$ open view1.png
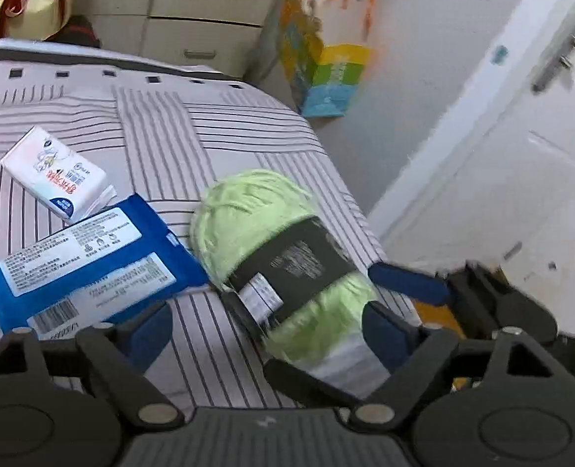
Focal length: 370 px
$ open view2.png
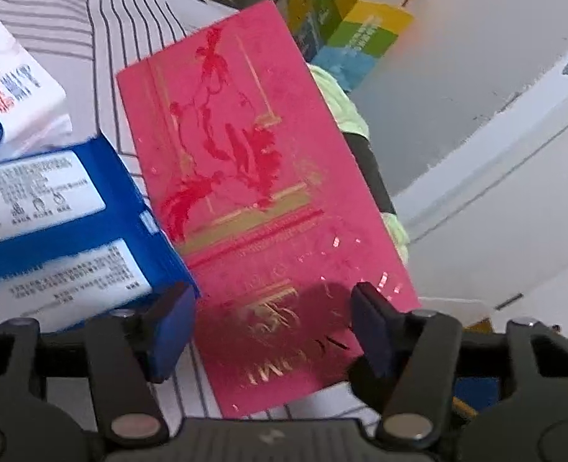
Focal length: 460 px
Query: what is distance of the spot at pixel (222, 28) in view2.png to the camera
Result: 20.4 centimetres
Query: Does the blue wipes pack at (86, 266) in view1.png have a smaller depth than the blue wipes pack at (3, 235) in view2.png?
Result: Nope
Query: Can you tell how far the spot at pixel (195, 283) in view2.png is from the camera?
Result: 18.6 centimetres
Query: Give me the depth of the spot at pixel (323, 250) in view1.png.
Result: 20.5 centimetres
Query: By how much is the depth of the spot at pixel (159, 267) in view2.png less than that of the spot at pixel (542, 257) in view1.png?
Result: 107.5 centimetres
